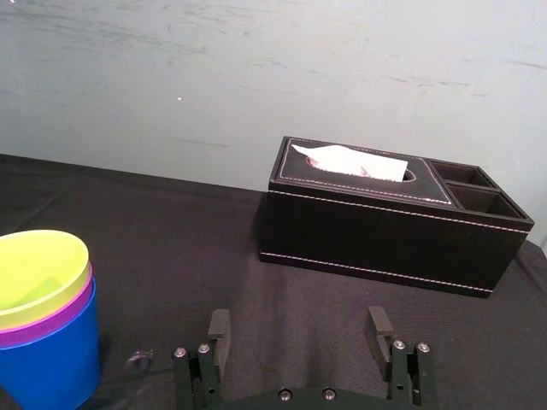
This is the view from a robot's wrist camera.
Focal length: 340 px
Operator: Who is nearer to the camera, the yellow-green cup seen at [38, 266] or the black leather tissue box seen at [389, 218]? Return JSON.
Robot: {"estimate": "yellow-green cup"}
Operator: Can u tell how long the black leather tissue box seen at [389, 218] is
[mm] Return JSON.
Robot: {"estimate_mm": 239}
